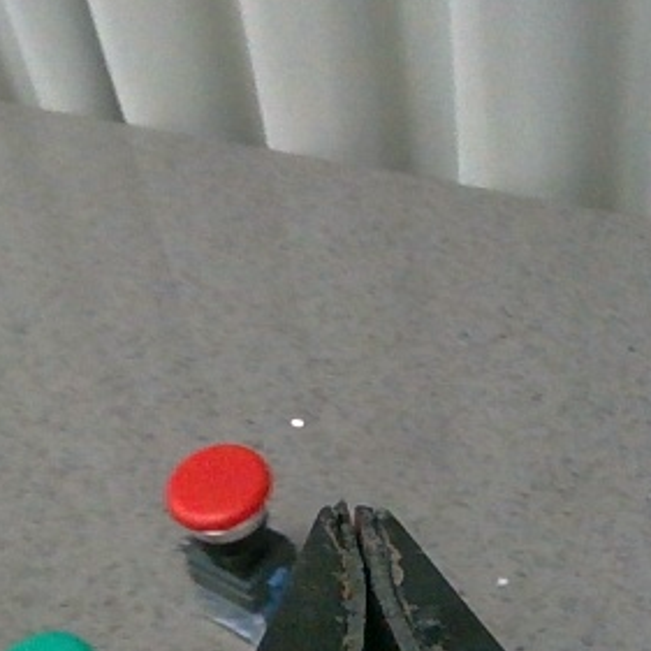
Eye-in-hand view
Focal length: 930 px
Planning a pinch grasp: is the red-capped button at column 216, row 492 narrower than the 7 cm finger gap?
=> yep
